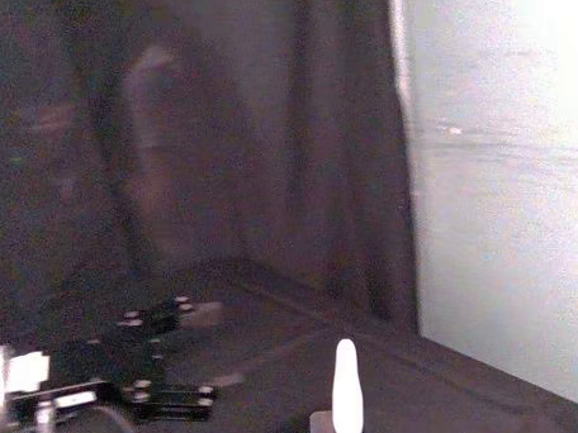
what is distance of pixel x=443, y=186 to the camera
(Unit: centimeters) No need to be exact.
approximately 84cm

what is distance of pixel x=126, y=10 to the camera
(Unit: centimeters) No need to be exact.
approximately 66cm

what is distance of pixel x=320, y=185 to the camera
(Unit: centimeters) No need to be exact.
approximately 84cm

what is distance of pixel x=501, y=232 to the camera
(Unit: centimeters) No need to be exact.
approximately 77cm

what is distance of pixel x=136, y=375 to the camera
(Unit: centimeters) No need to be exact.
approximately 34cm

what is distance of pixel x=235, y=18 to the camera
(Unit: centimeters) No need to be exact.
approximately 72cm

